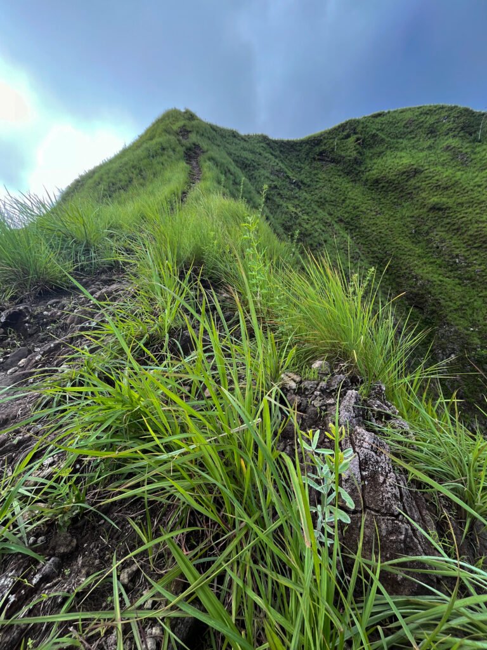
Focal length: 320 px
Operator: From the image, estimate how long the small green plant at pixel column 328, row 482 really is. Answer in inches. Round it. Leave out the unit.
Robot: 10
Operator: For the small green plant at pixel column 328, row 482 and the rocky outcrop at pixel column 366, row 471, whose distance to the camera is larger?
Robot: rocky outcrop
